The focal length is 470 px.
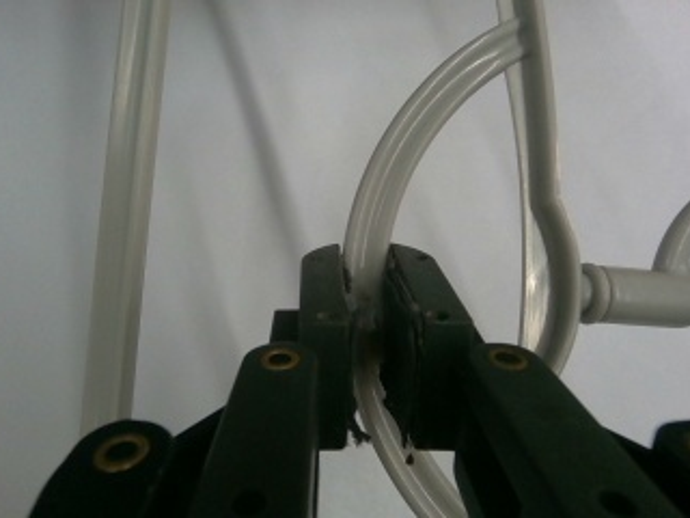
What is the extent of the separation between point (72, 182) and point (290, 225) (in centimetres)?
9.6

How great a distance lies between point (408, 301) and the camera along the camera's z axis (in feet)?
0.268

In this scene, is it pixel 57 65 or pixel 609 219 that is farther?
pixel 609 219

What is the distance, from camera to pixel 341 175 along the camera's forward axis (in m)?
0.231

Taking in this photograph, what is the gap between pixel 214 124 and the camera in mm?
222

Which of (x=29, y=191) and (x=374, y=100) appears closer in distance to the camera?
(x=29, y=191)

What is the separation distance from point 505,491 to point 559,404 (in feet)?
0.042

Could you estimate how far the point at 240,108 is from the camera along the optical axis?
22.7cm

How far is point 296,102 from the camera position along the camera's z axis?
236 millimetres

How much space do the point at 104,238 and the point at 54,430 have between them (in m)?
0.077

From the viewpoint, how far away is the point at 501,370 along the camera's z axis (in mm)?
68

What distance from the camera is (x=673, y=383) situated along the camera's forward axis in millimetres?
246

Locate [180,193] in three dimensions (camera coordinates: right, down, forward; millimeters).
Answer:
(-74, -30, 208)

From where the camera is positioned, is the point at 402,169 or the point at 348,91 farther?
the point at 348,91

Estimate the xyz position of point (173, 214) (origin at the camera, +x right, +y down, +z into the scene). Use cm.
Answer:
(-7.6, -2.0, 20.4)

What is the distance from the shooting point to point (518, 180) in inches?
10.12

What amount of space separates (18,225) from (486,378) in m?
0.198
